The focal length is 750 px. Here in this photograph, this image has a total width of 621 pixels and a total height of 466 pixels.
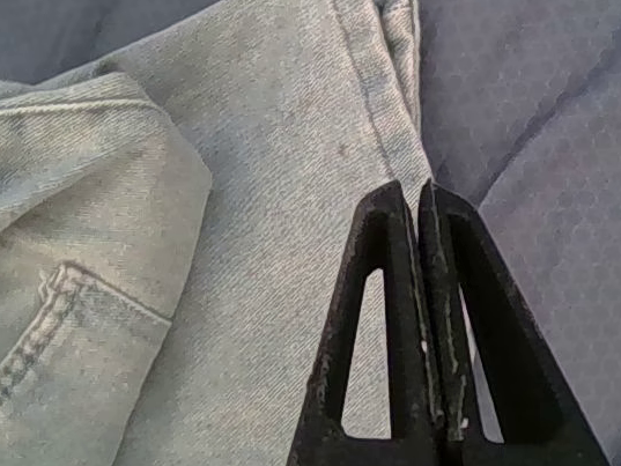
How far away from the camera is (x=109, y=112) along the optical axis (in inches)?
8.97

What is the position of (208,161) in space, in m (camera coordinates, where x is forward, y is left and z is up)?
(0.306, 0.042, 0.030)

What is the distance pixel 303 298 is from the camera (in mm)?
288

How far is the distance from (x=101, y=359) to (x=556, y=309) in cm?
16.8

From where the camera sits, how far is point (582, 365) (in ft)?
0.905

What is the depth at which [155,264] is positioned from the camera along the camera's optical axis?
262mm

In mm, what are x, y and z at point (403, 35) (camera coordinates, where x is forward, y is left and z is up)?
(285, -37, 78)

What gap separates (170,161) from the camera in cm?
25.3

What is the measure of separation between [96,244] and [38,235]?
0.018 meters

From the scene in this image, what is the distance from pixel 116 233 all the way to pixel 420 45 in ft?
0.467

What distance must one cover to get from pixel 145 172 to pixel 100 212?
19mm

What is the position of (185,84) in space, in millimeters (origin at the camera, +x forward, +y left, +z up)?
(309, 52, 62)

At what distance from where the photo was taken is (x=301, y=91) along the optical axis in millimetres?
295

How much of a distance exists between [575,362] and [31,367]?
0.194 meters

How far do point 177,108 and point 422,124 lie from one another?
10.3cm

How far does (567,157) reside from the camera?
278 millimetres

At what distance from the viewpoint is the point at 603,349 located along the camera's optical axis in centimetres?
27.3

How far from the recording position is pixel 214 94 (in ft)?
1.009
